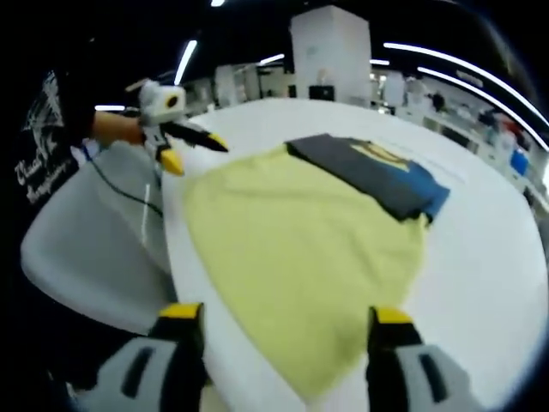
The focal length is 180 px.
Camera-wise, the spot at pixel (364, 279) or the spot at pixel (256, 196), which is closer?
the spot at pixel (364, 279)

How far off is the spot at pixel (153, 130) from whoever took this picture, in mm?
211 mm

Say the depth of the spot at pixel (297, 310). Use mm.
136 mm

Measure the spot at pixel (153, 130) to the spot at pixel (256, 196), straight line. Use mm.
213 mm

